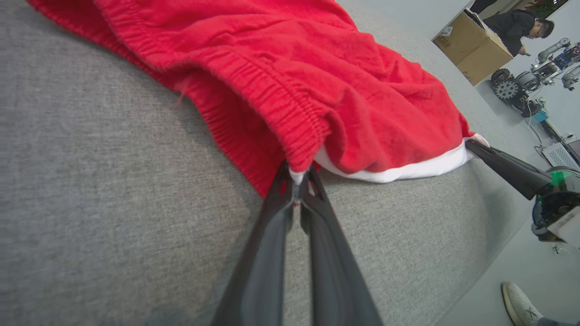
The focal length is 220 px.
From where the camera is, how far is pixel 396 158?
0.507ft

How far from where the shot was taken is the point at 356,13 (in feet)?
1.01

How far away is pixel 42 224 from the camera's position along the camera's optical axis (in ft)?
0.23

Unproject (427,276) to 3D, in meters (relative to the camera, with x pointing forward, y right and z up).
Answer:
(0.150, 0.097, -0.084)

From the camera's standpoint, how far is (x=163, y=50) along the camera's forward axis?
105 millimetres

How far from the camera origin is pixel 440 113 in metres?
0.21

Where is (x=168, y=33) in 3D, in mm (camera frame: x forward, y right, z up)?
(110, -61, 62)

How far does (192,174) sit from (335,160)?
6.9 centimetres

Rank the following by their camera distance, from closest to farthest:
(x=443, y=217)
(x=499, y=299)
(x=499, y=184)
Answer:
1. (x=443, y=217)
2. (x=499, y=184)
3. (x=499, y=299)

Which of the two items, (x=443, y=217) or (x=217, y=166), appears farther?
(x=443, y=217)

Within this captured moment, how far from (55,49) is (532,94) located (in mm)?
3311

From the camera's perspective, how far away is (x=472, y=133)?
0.24 meters

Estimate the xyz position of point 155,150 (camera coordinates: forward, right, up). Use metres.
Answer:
(0.097, -0.059, 0.002)

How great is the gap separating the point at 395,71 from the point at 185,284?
0.22m

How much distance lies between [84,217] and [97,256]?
0.59 inches

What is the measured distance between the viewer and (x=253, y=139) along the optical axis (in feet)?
0.38

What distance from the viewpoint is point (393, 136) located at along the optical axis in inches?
5.91

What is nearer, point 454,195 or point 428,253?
point 428,253

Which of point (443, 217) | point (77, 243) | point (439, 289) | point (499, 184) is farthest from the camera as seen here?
point (499, 184)

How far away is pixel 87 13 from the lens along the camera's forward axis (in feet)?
0.33

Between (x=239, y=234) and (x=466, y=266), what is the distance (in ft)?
0.66

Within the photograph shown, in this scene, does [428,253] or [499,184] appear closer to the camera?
[428,253]
